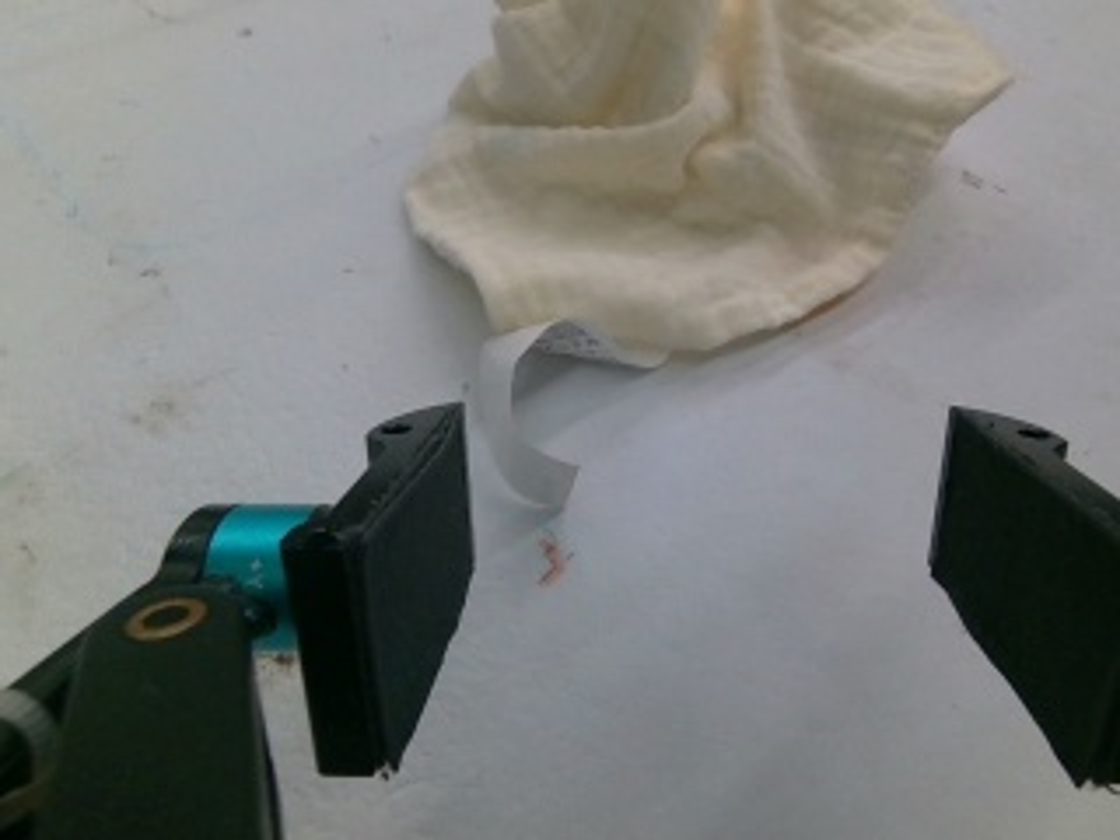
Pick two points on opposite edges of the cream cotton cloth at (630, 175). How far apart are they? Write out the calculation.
Physical size ≈ 14.6 cm
Edge pixels: (418, 175), (915, 175)
Apparent size = 915 - 418 = 497 px
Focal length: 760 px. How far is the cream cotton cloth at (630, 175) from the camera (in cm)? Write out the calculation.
Depth = focal length * physical size / apparent size = 760 * 14.6 / 497 = 22.3 cm
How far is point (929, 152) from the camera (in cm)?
20.2
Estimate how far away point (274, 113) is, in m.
0.269
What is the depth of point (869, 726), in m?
0.145
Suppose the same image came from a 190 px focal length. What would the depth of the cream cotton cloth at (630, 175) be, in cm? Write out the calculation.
Depth = focal length * physical size / apparent size = 190 * 14.6 / 497 = 5.6 cm
